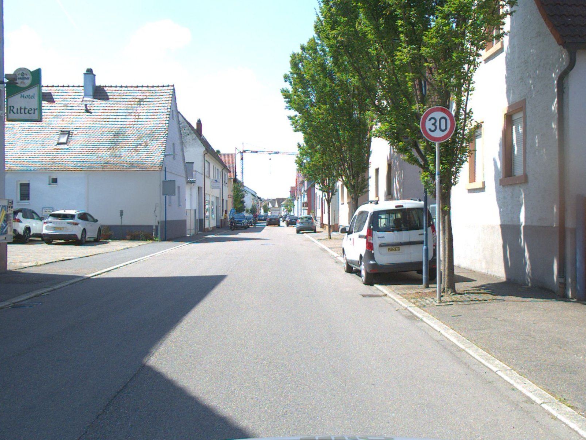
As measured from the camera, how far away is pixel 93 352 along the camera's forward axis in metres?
6.78

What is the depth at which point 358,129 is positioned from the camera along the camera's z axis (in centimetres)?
2190

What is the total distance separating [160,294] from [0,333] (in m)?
3.80

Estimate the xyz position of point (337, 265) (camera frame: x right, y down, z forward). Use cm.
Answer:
(137, 132, 1807)

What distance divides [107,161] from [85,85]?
243 inches

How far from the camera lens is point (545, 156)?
1100 cm

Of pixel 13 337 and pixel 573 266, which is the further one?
pixel 573 266

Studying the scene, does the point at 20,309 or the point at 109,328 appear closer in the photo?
the point at 109,328

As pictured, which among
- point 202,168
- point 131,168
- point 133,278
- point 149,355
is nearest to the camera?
point 149,355

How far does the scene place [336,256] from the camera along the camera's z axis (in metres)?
21.8

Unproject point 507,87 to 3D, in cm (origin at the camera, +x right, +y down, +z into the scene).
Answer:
(470, -275, 1275)

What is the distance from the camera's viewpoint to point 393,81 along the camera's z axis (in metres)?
11.5

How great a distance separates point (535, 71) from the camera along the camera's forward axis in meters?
11.4

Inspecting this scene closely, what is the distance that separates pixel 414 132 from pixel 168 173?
27.7 metres

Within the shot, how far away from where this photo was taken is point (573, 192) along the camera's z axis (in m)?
10.0

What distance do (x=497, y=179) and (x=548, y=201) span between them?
245cm

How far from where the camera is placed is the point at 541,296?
10083mm

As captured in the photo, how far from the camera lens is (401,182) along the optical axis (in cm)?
2326

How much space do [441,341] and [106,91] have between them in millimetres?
35401

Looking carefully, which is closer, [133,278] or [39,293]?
[39,293]

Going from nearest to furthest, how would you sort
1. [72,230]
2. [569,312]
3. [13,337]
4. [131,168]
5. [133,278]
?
1. [13,337]
2. [569,312]
3. [133,278]
4. [72,230]
5. [131,168]

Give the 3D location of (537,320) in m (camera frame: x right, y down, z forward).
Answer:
(3.41, 1.33, 8.14)

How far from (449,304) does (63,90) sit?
34.9m
